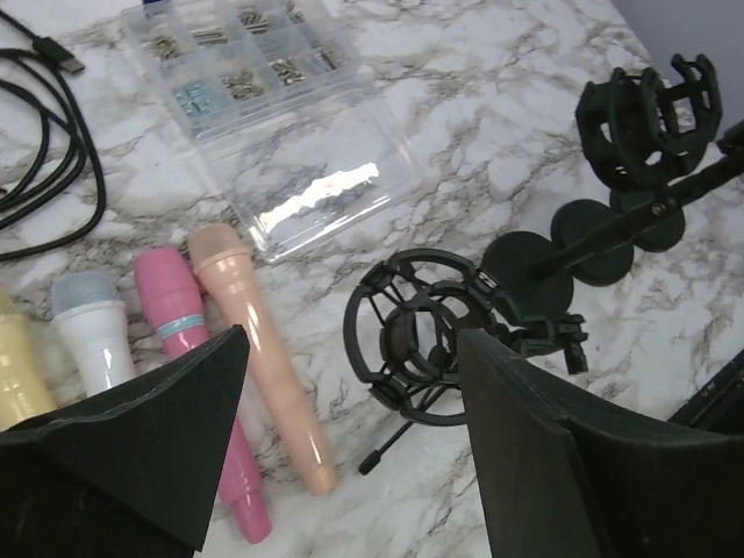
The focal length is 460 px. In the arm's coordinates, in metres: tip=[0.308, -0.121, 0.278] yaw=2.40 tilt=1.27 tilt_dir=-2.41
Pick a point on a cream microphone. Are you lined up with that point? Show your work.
Cream microphone: at (221, 256)
Going straight down, the gripper lands at: (282, 414)
Error right in the image ~ -0.059 m
Error up in the image ~ 0.117 m
Image right, in the arm's axes = (cos(yaw), sin(yaw)) = (cos(2.40), sin(2.40)) = (-0.737, 0.675)
Image up, in the arm's axes = (-sin(yaw), cos(yaw)) = (-0.675, -0.737)
Move = error right * image right + error up * image up = -0.059 * (-0.737, 0.675) + 0.117 * (-0.675, -0.737) = (-0.035, -0.126) m
Goal = tip + move = (0.308, -0.121) + (-0.035, -0.126) = (0.273, -0.247) m
Distance to move = sqrt((-0.035)**2 + (-0.126)**2) = 0.131 m
Lined up (within 0.02 m)? 0.131 >= 0.02, so no
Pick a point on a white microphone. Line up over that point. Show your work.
White microphone: at (88, 313)
Going straight down, the gripper lands at: (282, 414)
Error right in the image ~ -0.144 m
Error up in the image ~ 0.064 m
Image right, in the arm's axes = (cos(yaw), sin(yaw)) = (cos(2.40), sin(2.40)) = (-0.737, 0.675)
Image up, in the arm's axes = (-sin(yaw), cos(yaw)) = (-0.675, -0.737)
Move = error right * image right + error up * image up = -0.144 * (-0.737, 0.675) + 0.064 * (-0.675, -0.737) = (0.063, -0.144) m
Goal = tip + move = (0.308, -0.121) + (0.063, -0.144) = (0.371, -0.265) m
Distance to move = sqrt(0.063**2 + (-0.144)**2) = 0.157 m
Lined up before the move (within 0.02 m)? 0.157 >= 0.02, so no
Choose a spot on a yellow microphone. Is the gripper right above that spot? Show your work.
Yellow microphone: at (24, 394)
Going straight down, the gripper lands at: (282, 414)
Error right in the image ~ -0.177 m
Error up in the image ~ 0.008 m
Image right, in the arm's axes = (cos(yaw), sin(yaw)) = (cos(2.40), sin(2.40)) = (-0.737, 0.675)
Image up, in the arm's axes = (-sin(yaw), cos(yaw)) = (-0.675, -0.737)
Move = error right * image right + error up * image up = -0.177 * (-0.737, 0.675) + 0.008 * (-0.675, -0.737) = (0.125, -0.125) m
Goal = tip + move = (0.308, -0.121) + (0.125, -0.125) = (0.433, -0.246) m
Distance to move = sqrt(0.125**2 + (-0.125)**2) = 0.177 m
Lined up (within 0.02 m)? 0.177 >= 0.02, so no
